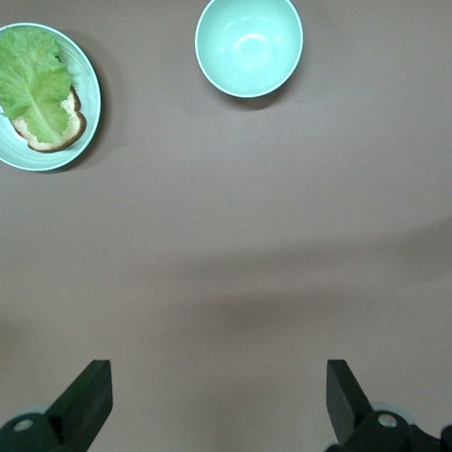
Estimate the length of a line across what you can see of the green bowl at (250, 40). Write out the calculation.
Actual size ≈ 13.3 cm
Edges: (195, 48), (301, 48)
Size in the image = 301 − 195 = 106 px
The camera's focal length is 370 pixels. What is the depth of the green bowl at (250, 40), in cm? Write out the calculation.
Depth = focal length × actual size ÷ size in the image = 370 × 13.3 ÷ 106 = 46.4 cm
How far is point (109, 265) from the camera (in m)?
0.560
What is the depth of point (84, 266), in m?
0.563
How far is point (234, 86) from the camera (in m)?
0.482
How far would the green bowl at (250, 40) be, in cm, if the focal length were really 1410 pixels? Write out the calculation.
Depth = focal length × actual size ÷ size in the image = 1410 × 13.3 ÷ 106 = 176.9 cm
